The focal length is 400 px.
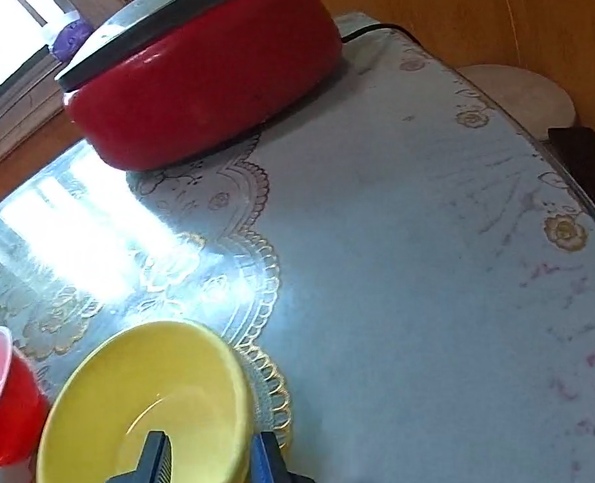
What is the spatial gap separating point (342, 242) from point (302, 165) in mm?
97

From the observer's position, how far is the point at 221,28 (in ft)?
1.038

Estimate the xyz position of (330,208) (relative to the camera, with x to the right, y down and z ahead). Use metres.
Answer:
(0.022, -0.022, 0.265)

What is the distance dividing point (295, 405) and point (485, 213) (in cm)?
15.4

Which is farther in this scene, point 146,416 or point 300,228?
point 300,228

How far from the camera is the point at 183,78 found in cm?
33.5

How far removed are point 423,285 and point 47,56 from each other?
1.456 m

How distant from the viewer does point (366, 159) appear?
0.289 m

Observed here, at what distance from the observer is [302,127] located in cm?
35.7

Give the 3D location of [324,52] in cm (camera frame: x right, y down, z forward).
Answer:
(3.6, -19.3, 37.3)

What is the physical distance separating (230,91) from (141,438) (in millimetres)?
298

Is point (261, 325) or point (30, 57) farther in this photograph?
point (30, 57)

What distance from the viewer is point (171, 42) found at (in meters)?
0.316

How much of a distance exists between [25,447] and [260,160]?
29.5 centimetres

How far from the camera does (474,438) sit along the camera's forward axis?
0.452 ft

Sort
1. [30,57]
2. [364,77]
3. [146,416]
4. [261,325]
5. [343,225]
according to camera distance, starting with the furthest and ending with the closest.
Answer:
[30,57]
[364,77]
[343,225]
[261,325]
[146,416]

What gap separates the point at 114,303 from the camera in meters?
0.281

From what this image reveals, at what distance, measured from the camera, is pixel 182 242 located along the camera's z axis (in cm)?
30.0

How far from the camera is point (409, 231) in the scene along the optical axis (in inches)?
8.96

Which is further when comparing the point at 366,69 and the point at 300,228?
the point at 366,69

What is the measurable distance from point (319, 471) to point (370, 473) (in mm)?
23

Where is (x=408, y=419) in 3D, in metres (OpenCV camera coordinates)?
(0.051, 0.072, 0.154)

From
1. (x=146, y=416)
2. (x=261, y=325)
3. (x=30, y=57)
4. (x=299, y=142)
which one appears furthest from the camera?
(x=30, y=57)
